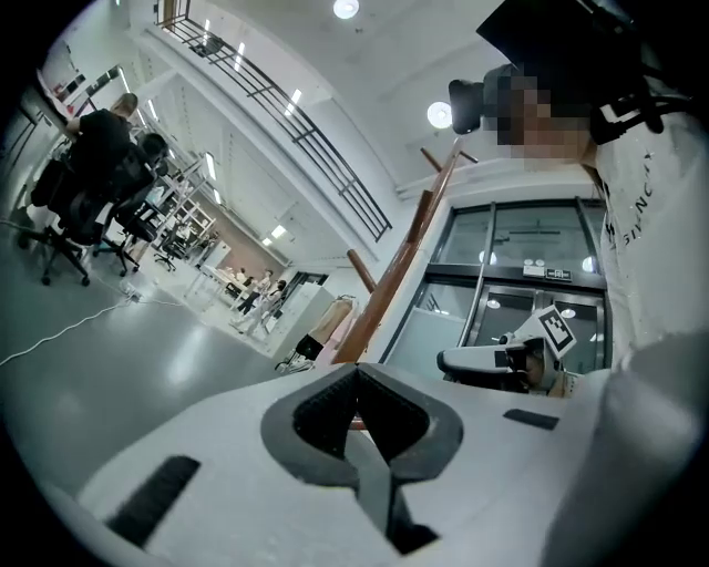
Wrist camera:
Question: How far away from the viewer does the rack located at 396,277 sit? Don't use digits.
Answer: Twenty-six centimetres.

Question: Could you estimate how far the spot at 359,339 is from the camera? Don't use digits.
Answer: Twenty-three centimetres.

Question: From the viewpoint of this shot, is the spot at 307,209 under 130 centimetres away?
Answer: No.

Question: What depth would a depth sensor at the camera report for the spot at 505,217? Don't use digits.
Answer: Two hundred fifty-seven centimetres.

